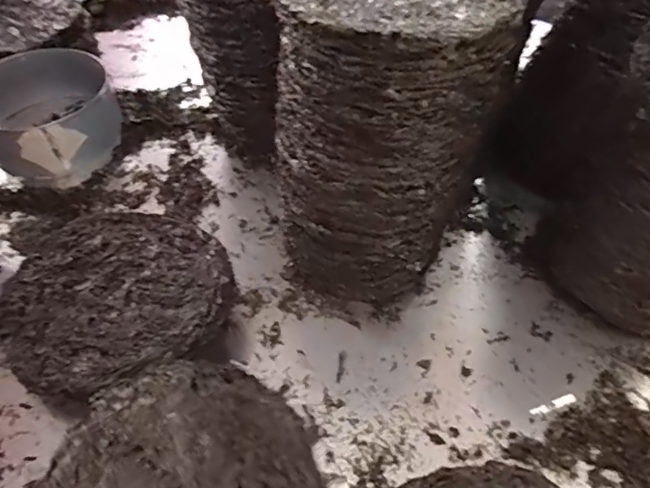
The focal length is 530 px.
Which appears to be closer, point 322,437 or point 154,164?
point 322,437

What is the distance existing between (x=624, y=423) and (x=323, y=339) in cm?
31.6

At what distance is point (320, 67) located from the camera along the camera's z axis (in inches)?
16.63

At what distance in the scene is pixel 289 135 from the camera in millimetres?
510

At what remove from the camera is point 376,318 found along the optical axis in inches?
23.57

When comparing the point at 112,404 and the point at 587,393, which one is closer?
the point at 112,404

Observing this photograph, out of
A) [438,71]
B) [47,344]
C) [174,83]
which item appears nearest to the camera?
[438,71]

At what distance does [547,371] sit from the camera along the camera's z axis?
1.825 ft

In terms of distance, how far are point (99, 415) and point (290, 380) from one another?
0.851 feet

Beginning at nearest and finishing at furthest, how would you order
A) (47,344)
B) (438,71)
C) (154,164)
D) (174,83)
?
(438,71) < (47,344) < (154,164) < (174,83)

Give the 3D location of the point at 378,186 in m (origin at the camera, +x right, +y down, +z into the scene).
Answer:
(0.049, -0.052, 0.480)

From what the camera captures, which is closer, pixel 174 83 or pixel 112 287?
pixel 112 287

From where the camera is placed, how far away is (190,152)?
0.781m

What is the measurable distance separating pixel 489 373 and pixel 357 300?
0.539ft

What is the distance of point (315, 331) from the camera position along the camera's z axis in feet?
1.940

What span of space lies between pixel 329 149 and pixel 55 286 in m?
0.289

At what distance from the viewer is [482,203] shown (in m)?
0.709

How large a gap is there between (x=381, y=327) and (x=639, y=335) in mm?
290

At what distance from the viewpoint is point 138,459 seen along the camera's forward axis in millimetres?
321

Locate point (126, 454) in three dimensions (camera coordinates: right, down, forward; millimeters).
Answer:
(-118, 125, 317)

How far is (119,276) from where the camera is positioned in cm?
51.8

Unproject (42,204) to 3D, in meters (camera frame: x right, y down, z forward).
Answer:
(-0.367, -0.051, 0.702)

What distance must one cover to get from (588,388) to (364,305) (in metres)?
0.252
